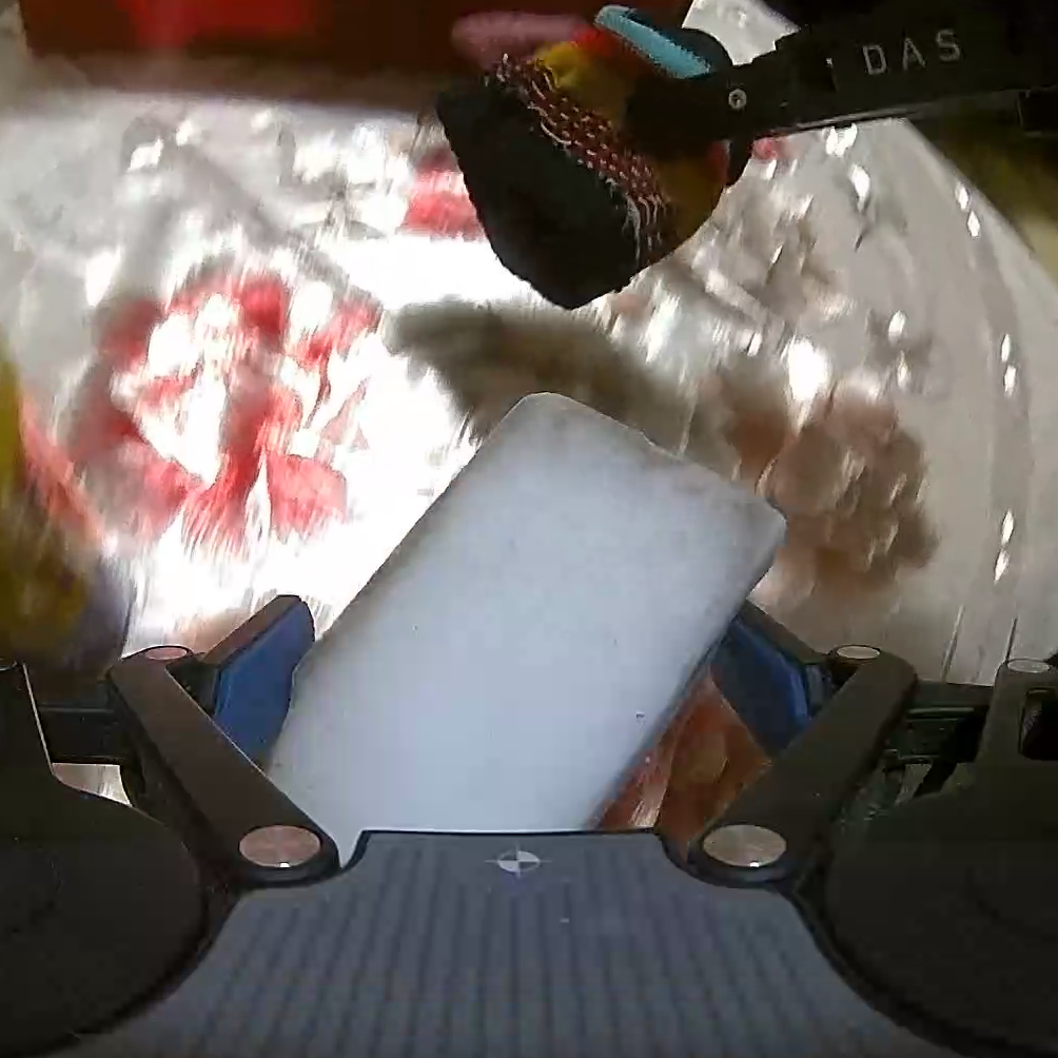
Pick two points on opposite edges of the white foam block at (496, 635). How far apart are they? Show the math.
Actual size ≈ 5.2 cm
Edge pixels: (391, 557), (646, 747)
Size in pixels = sqrt((646 - 391)^2 + (747 - 557)^2) = 318 px
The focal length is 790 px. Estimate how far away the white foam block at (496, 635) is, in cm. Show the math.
Distance = focal length * actual size / size in pixels = 790 * 5.2 / 318 = 12.9 cm
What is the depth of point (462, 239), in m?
0.274
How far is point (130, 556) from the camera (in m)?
0.196
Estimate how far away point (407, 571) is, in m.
0.128
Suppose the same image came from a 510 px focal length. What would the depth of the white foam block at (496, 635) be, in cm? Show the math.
Distance = focal length * actual size / size in pixels = 510 * 5.2 / 318 = 8.3 cm
